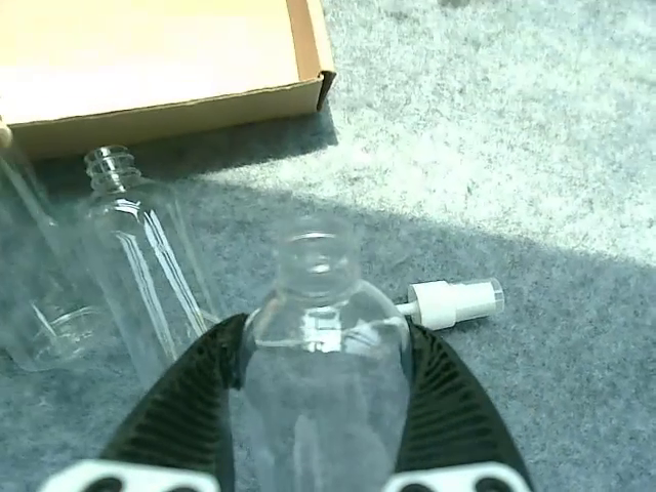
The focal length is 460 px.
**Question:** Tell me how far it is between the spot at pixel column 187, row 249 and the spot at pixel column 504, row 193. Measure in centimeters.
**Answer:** 16.1

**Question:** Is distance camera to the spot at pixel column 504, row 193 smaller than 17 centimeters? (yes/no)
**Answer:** No

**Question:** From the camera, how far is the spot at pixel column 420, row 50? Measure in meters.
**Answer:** 0.242

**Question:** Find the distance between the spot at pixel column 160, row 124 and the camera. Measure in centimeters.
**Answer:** 20.0

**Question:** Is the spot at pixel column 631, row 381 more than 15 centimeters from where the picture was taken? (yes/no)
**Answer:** Yes

